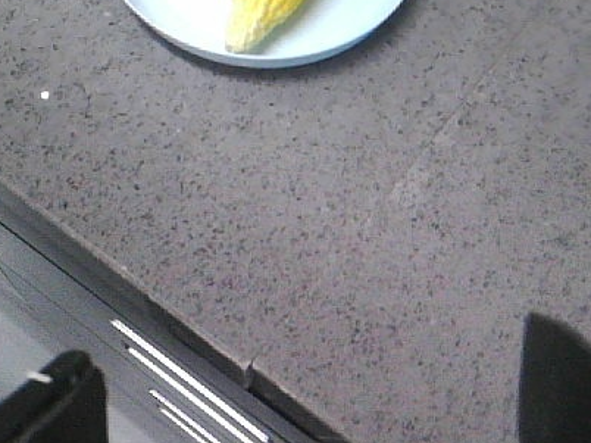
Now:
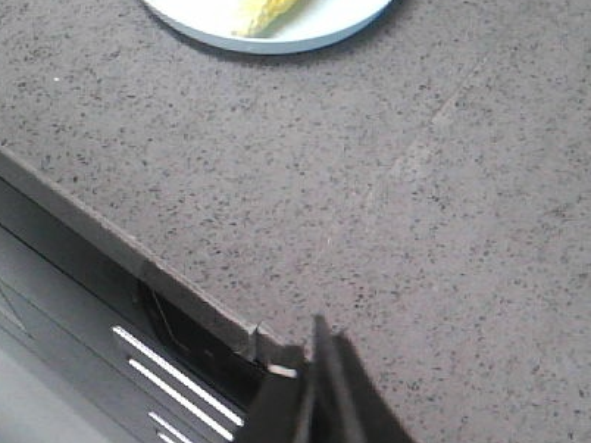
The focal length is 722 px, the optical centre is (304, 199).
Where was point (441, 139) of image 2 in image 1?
[443, 160]
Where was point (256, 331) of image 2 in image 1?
[250, 367]
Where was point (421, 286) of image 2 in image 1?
[418, 320]
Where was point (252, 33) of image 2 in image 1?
[247, 47]
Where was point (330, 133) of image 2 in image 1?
[327, 154]
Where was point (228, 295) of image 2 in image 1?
[222, 329]
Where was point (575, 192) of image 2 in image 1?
[579, 218]
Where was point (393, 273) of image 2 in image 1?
[390, 305]
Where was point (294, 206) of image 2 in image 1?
[290, 234]
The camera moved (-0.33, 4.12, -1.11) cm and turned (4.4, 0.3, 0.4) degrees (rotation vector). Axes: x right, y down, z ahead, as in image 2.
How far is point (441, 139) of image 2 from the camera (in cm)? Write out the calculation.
In image 1: (443, 160)
Lens distortion: small
Without the rotation = (443, 160) rotated by (-4.4, -0.3, -0.4) degrees = (439, 215)
Disparity in y = 215 − 139 = 76 px
Pixels from centre = 215 − 199 = 16 px
Depth = (focal length × move down − pixels from centre × move ahead) ÷ disparity = (722 × 4.12 − 16 × (-1.11)) ÷ 76 = (2974.64 − (-17.76)) ÷ 76 = 2992.4 ÷ 76 = 39.4 cm
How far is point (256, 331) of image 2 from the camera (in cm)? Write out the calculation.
In image 1: (250, 367)
Lens distortion: small
Without the rotation = (250, 367) rotated by (-4.4, -0.3, -0.4) degrees = (246, 427)
Disparity in y = 427 − 331 = 96 px
Pixels from centre = 427 − 199 = 228 px
Depth = (focal length × move down − pixels from centre × move ahead) ÷ disparity = (722 × 4.12 − 228 × (-1.11)) ÷ 96 = (2974.64 − (-253.08)) ÷ 96 = 3227.72 ÷ 96 = 33.6 cm
